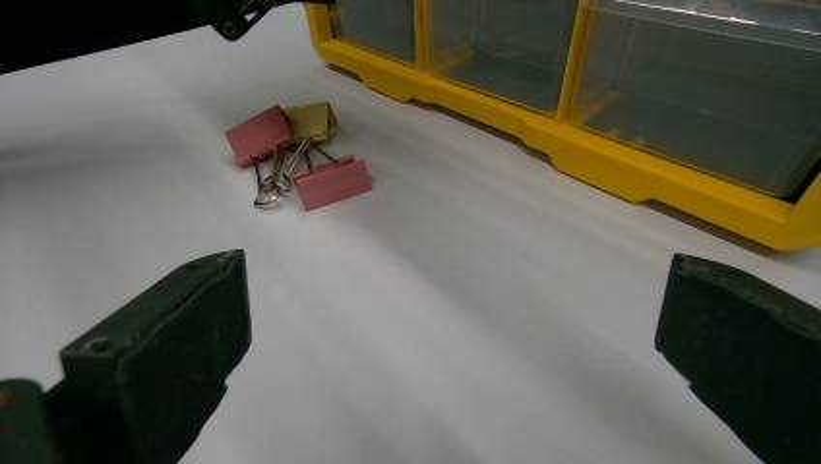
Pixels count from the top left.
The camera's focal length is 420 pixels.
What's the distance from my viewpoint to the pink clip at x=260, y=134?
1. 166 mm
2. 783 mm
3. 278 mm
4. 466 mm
3
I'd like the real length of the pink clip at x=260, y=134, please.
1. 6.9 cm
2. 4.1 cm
2
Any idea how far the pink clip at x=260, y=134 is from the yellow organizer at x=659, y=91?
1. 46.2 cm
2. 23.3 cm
2
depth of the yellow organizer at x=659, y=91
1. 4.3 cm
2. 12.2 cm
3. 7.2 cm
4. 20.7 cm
4
